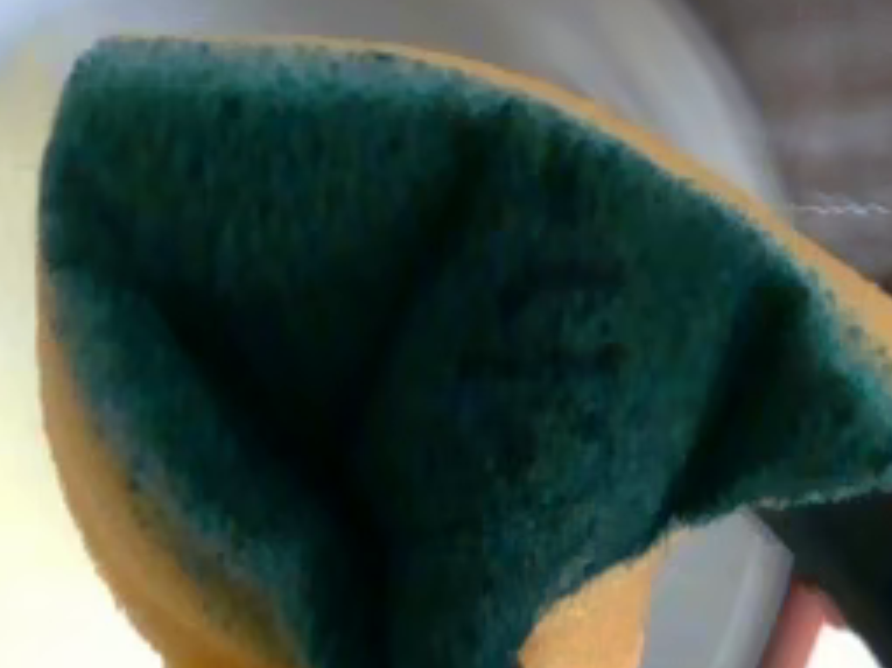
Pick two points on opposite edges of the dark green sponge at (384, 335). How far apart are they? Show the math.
Physical span ~ 4.5 cm
Edges: (145, 490), (651, 164)
Apparent span = sqrt((651 - 145)**2 + (490 - 164)**2) = 602 px
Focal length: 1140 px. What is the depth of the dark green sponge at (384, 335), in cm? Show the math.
Distance from the camera = focal length * physical span / apparent span = 1140 * 4.5 / 602 = 8.5 cm
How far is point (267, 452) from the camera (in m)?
0.09
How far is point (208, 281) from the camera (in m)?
0.08
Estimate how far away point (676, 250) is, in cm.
8.5
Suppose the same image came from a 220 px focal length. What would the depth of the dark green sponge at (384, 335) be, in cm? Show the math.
Distance from the camera = focal length * physical span / apparent span = 220 * 4.5 / 602 = 1.6 cm
